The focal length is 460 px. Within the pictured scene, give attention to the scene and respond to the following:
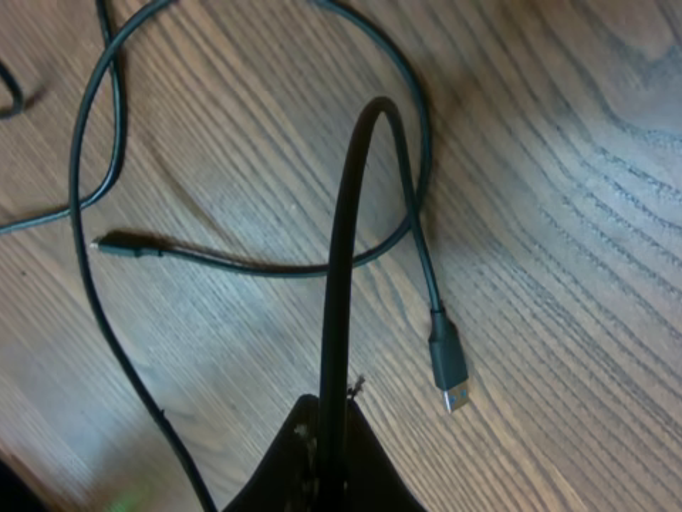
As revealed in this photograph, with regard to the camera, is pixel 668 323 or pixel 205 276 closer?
pixel 668 323

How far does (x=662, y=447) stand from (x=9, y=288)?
14.25 inches

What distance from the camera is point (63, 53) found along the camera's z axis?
21.4cm

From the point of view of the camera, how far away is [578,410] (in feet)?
0.671

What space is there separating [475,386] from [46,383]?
0.278 m

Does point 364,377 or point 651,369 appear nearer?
point 651,369

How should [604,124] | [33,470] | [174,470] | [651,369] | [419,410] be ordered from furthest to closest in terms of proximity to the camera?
[33,470], [174,470], [419,410], [651,369], [604,124]

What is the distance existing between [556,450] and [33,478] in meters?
0.376

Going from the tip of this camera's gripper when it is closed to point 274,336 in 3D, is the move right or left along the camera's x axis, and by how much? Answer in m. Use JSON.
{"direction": "left", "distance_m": 0.031}

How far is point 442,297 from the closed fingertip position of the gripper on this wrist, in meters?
0.120

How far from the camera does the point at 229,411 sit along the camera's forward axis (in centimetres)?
26.5

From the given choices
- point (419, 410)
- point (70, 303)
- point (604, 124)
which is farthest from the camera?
point (70, 303)

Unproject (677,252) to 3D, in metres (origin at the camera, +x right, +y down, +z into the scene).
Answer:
(0.124, -0.001, 0.172)

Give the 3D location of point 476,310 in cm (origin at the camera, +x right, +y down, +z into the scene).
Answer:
(5.9, 2.4, 20.1)

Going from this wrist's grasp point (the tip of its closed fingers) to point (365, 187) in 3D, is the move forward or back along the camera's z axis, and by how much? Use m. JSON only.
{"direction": "forward", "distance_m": 0.100}

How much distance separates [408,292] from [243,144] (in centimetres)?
9.9

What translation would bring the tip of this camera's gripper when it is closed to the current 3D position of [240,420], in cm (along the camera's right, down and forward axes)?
(-5.5, 6.1, 17.0)

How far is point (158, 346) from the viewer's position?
263 mm

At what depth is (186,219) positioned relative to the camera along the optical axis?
0.744 ft

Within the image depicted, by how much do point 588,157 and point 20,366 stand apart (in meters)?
0.356

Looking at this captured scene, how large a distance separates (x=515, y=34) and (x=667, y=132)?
0.062 meters

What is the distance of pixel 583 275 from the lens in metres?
0.184

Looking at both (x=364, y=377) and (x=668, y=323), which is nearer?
(x=668, y=323)

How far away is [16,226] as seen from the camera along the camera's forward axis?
257mm

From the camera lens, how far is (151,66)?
0.668ft

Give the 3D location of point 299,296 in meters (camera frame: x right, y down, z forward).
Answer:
(-0.020, 0.020, 0.224)

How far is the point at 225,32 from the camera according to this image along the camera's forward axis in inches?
7.45
